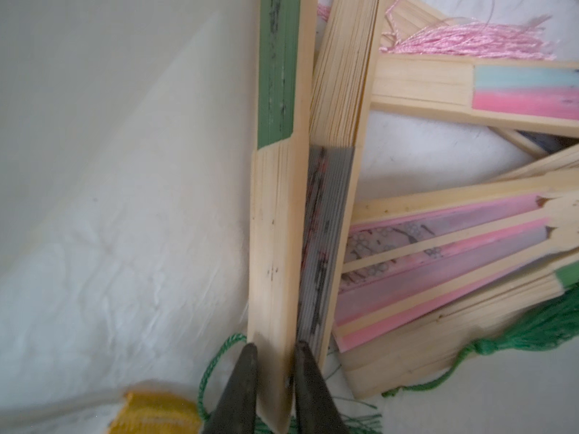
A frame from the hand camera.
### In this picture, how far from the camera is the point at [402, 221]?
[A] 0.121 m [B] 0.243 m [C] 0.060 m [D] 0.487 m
[A] 0.121 m

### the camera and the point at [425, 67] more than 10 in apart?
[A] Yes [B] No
[B] No

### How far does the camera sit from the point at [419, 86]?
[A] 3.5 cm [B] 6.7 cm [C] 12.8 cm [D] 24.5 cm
[C] 12.8 cm

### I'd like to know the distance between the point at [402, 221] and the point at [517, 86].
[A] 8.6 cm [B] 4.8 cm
[A] 8.6 cm

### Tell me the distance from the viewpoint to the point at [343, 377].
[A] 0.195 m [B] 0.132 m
[B] 0.132 m

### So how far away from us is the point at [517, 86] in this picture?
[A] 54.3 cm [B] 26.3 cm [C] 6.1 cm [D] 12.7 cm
[D] 12.7 cm

